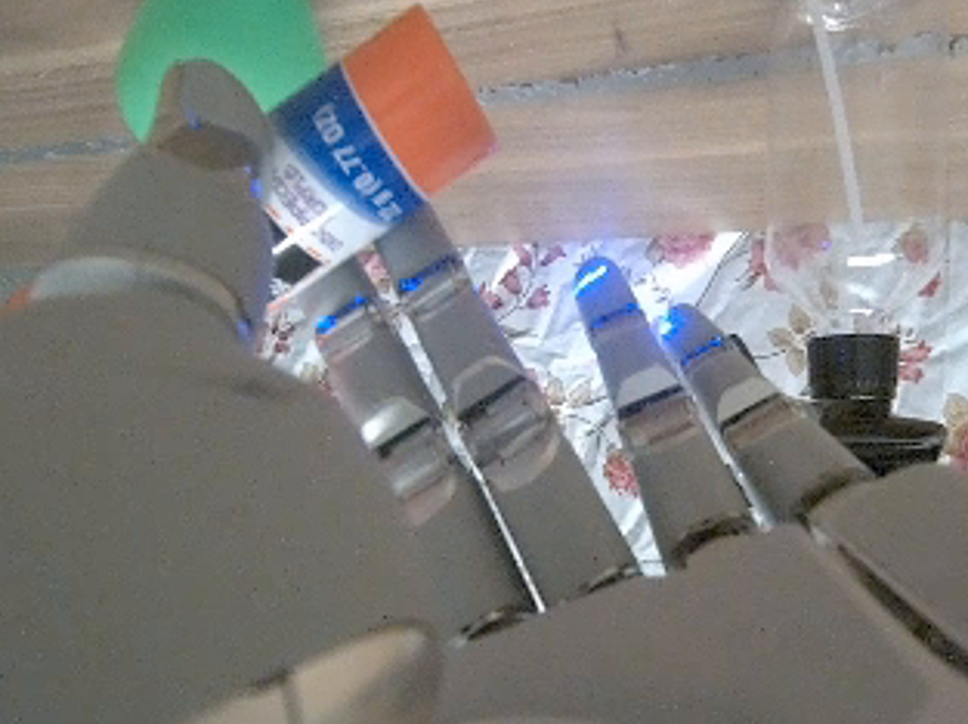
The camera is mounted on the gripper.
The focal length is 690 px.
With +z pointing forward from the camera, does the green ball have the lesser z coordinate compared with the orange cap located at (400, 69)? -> no
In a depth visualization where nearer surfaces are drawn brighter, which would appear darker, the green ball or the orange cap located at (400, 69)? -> the green ball
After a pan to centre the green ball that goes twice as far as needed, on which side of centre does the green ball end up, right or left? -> right
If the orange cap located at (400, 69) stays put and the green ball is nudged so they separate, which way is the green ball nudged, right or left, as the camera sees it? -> left
